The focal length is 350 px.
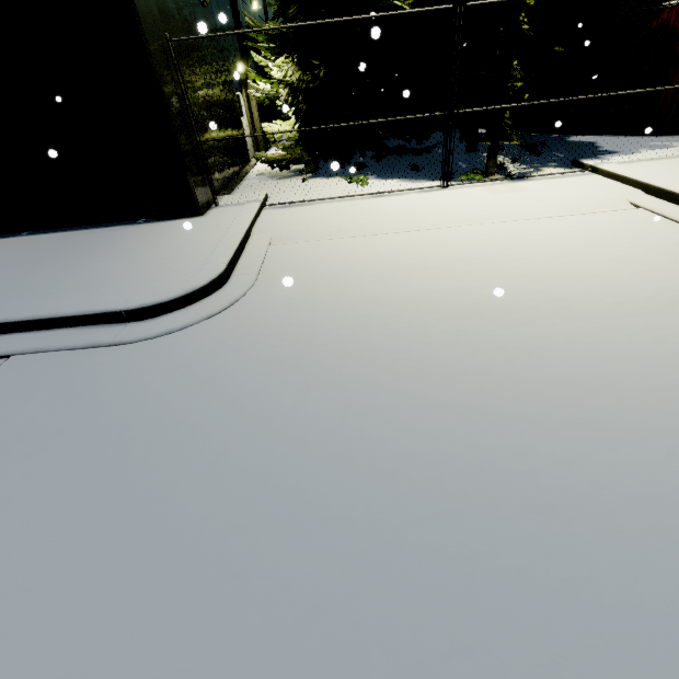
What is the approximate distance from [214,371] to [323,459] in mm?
1612

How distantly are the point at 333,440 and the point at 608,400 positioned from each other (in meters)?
2.24

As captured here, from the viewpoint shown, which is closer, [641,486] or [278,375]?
[641,486]

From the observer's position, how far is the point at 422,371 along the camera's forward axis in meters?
3.30

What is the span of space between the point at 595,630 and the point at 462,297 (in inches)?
127

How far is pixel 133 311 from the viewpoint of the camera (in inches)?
171

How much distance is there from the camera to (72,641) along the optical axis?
6.20 feet

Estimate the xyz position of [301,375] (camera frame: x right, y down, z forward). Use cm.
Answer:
(-37, 34, 342)

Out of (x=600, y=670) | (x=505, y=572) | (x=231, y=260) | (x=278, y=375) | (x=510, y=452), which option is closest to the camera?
(x=600, y=670)

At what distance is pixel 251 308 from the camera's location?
454 centimetres

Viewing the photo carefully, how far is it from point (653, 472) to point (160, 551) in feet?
10.6

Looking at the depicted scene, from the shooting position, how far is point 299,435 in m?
2.84

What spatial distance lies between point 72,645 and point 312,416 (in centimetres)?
189

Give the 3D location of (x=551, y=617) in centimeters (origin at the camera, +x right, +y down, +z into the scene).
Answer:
(107, 140, 179)

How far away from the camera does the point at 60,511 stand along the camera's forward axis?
2.50 meters

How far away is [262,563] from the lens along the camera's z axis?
210 cm

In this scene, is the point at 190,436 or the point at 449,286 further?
the point at 449,286

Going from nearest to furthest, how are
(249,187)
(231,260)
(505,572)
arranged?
(505,572) → (231,260) → (249,187)

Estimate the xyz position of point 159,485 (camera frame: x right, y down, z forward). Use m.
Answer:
(-1.33, 1.07, 2.59)

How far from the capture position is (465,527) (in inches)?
85.5

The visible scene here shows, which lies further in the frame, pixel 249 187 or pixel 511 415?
pixel 249 187

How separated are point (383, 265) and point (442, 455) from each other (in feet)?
10.7

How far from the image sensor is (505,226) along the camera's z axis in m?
5.99
